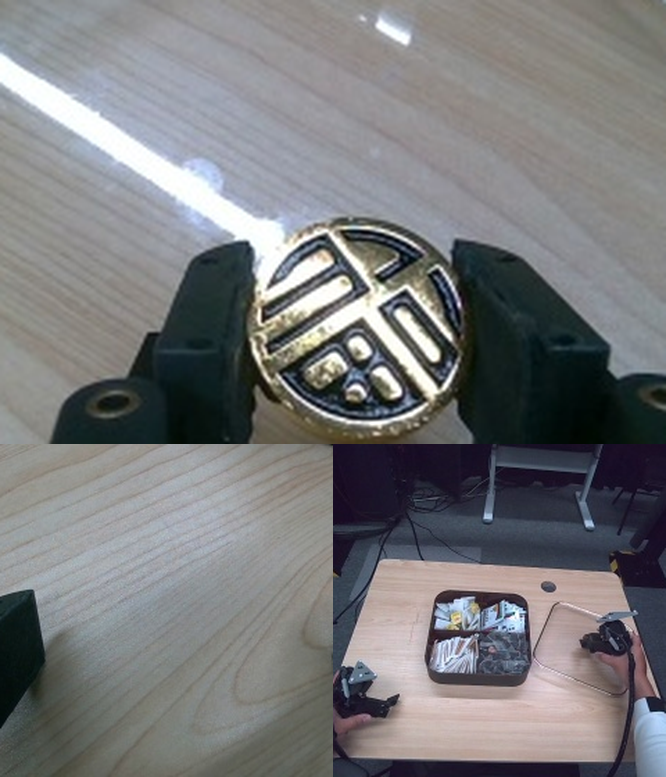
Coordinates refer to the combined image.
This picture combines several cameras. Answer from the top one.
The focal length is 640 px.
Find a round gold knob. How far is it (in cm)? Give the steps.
Position in the image: (357, 327)
Endpoints: (358, 219), (358, 437)
Size in the image = 437 − 219 = 218 px
Physical size ≈ 3.1 cm
Distance = focal length × physical size / size in the image = 640 × 3.1 / 218 = 9.1 cm
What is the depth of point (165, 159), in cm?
15.0
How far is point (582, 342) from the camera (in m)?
0.072
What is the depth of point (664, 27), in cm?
16.8
